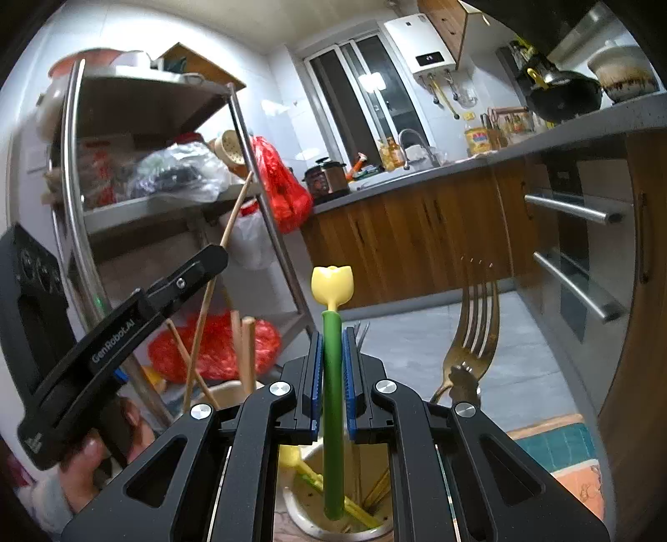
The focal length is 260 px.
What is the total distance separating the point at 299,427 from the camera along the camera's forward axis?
0.216 feet

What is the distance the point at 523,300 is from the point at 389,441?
142.4 centimetres

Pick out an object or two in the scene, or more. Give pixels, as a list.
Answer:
- white holder (309, 517)
- gold fork (471, 350)

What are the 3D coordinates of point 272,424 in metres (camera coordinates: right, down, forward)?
(-0.018, 0.044, 0.065)

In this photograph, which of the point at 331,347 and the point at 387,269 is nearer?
the point at 331,347

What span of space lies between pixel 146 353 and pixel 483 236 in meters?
1.592

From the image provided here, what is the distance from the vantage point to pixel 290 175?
1323 millimetres

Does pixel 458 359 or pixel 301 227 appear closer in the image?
pixel 458 359

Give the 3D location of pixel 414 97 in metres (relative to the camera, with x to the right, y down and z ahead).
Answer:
(0.629, -1.392, 1.586)

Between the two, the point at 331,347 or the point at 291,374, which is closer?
the point at 291,374

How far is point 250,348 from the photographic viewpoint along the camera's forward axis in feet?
0.402

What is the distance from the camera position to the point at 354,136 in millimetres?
1913

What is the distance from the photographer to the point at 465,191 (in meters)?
1.186

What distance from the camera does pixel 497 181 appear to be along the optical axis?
106.6 cm

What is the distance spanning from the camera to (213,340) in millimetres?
544

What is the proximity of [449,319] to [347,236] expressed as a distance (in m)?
0.757

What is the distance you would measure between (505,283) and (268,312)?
4.313ft

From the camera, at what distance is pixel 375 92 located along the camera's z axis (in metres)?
1.713
